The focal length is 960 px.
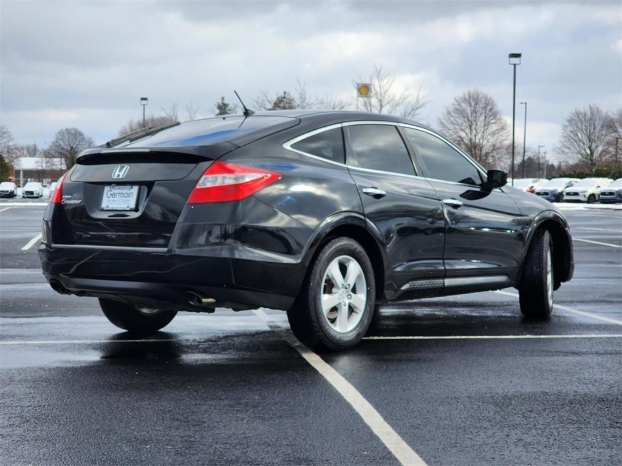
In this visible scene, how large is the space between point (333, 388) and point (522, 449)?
4.81 feet

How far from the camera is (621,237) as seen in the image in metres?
21.6

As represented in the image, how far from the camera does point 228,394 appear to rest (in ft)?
17.1

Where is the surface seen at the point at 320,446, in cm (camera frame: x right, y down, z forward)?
(4, 94, 420)

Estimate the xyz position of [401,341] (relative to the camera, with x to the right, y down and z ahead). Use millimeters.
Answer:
(667, 806, 7074)

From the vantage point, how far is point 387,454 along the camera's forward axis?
4078mm

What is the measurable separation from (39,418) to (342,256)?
2.48 meters

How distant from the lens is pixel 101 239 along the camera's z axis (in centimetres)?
612

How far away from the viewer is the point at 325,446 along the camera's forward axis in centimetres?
419

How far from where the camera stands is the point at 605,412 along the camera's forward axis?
4.86 m

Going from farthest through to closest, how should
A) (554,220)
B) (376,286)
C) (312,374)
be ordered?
(554,220)
(376,286)
(312,374)

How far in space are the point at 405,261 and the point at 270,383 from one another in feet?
5.98

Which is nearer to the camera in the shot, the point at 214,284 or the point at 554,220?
the point at 214,284

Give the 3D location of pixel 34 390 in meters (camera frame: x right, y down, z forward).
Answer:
(-1.52, 0.87, 5.25)

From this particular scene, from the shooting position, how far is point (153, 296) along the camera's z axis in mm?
5902

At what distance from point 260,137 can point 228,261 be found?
3.05ft

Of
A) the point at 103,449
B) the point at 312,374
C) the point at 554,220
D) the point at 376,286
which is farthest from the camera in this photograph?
the point at 554,220

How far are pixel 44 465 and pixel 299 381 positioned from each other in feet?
6.44

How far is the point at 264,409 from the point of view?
16.0 feet

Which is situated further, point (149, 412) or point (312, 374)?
point (312, 374)

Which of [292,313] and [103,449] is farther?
[292,313]

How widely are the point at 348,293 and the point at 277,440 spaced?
2.32 metres

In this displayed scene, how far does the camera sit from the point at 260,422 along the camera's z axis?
460cm
